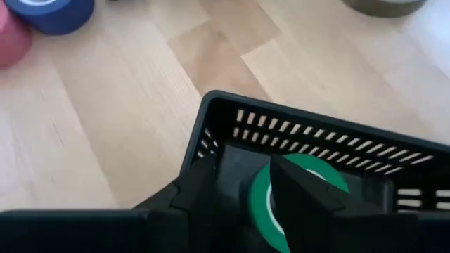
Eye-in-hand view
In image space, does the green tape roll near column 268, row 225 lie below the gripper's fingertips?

yes

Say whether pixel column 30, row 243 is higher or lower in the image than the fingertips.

lower

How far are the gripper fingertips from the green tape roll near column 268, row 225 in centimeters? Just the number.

3.9

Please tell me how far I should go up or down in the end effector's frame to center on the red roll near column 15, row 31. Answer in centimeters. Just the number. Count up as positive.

6.3

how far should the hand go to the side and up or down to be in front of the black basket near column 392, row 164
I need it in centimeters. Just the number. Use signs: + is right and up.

[9.6, -1.8]

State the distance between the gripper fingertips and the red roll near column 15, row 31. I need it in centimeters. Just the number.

21.6

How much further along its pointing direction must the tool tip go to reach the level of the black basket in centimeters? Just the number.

3.0

